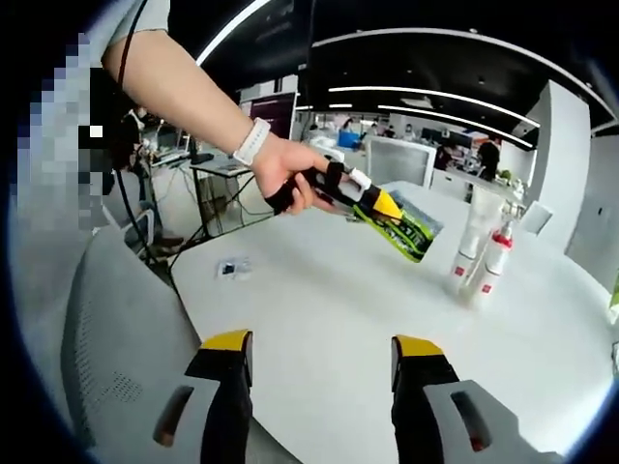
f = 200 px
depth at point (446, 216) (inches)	25.6
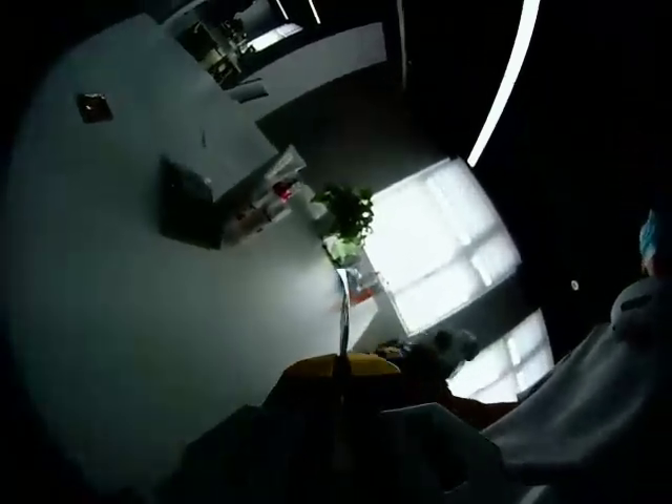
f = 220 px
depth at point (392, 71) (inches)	101.8
